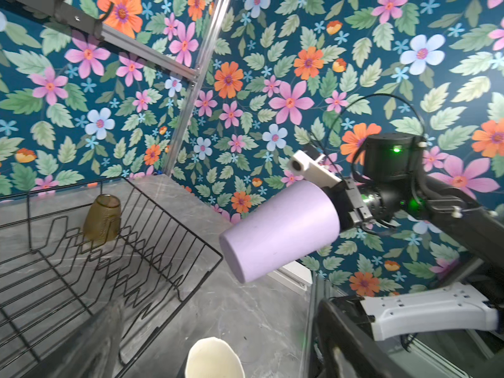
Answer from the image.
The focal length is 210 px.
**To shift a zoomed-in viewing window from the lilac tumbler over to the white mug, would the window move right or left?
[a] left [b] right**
a

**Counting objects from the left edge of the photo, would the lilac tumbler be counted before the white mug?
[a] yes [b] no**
b

